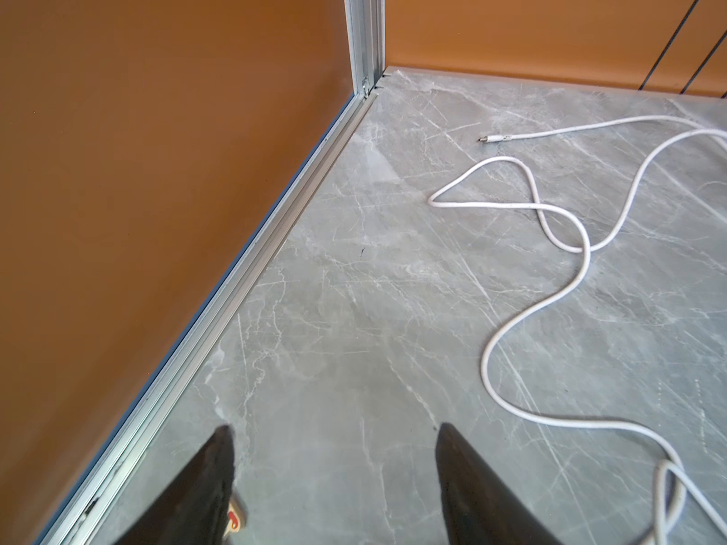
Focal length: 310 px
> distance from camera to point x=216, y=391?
22.7 cm from the camera.
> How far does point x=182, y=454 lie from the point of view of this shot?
Point x=182, y=454 sits about 20.6 cm away.
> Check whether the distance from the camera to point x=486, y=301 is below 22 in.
Yes.
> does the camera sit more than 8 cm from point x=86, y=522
Yes.
